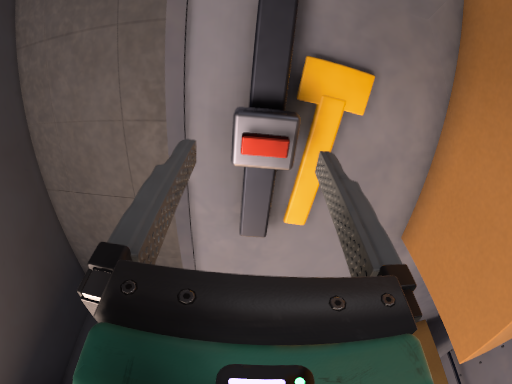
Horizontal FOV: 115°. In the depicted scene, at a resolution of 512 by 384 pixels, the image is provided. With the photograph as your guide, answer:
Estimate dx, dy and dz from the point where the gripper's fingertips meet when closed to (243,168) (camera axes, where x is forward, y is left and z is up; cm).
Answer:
(12.7, 1.5, 0.3)

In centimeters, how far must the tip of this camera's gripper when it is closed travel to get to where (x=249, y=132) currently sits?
6.1

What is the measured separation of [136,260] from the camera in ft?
0.256

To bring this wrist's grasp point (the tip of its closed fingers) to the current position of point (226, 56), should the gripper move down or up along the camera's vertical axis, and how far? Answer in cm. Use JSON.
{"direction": "up", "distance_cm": 10.8}

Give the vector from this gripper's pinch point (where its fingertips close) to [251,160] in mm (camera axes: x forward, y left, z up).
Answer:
(69, 5, 5)

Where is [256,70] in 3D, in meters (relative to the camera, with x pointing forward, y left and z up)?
(0.211, 0.000, 0.109)

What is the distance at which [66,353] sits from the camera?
4.271 ft

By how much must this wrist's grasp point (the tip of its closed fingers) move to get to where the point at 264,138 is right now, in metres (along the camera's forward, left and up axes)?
(0.047, -0.006, 0.022)

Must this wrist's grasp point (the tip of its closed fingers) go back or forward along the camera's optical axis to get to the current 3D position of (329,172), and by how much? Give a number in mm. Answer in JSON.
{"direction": "back", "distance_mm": 26}

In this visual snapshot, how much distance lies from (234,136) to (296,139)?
0.183ft

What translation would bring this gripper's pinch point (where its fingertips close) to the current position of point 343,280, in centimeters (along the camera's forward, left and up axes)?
(-10.3, -2.3, -4.8)

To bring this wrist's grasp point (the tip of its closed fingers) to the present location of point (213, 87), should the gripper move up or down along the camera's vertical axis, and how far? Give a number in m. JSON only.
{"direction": "up", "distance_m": 0.082}

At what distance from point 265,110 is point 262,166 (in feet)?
0.172

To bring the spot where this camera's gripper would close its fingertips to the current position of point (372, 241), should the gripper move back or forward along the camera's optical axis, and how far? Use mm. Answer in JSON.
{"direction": "back", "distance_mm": 75}

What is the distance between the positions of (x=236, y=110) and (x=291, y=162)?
0.070 m

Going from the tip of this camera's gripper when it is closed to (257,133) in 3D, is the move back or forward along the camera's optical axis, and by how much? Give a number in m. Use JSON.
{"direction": "forward", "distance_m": 0.053}

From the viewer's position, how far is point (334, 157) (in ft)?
0.511

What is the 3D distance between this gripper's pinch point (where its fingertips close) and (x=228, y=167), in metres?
0.130

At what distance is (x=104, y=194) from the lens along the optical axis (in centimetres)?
128.8

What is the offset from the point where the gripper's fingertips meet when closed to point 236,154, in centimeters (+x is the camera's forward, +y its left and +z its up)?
(6.5, 1.9, 1.1)
